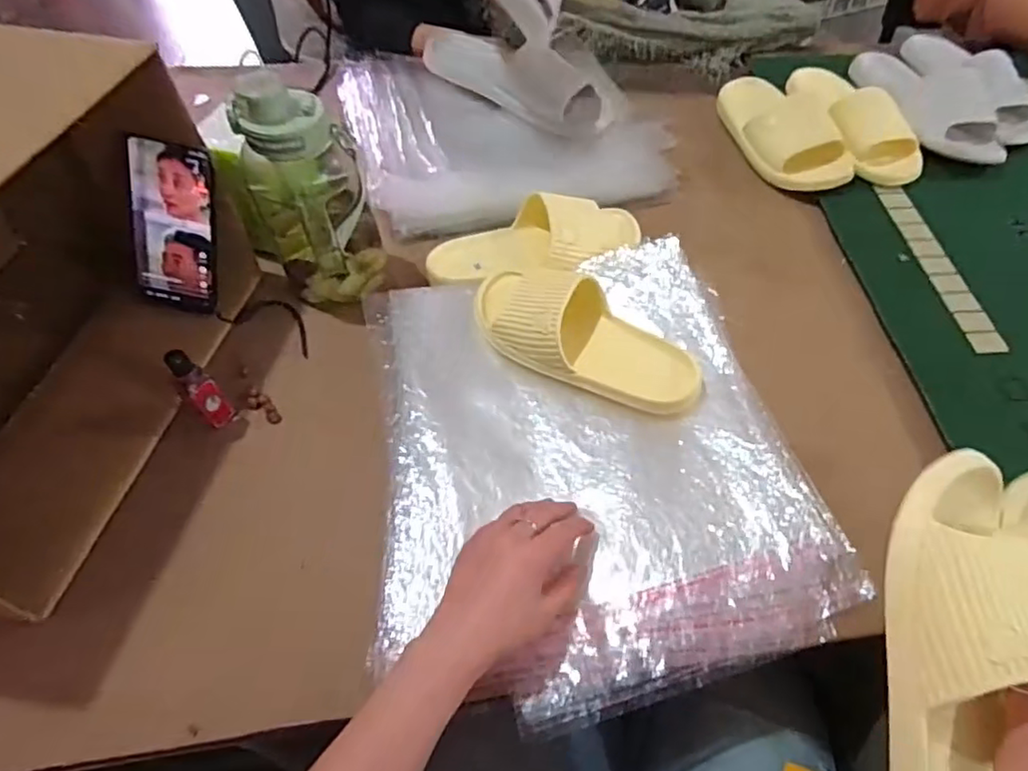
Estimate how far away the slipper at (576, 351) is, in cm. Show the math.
Opposite edges: (476, 293), (701, 379)
Actual size across the line of sight ≈ 23.7 cm
Size in the image = sqrt((701 - 476)^2 + (379 - 293)^2) = 241 px
Focal length ≈ 630 px
Distance = focal length * actual size / size in the image = 630 * 23.7 / 241 = 62.0 cm
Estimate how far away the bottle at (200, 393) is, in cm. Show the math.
Opposite edges: (166, 353), (229, 424)
Actual size across the line of sight ≈ 8.5 cm
Size in the image = sqrt((229 - 166)^2 + (424 - 353)^2) = 95 px
Distance = focal length * actual size / size in the image = 630 * 8.5 / 95 = 56.4 cm
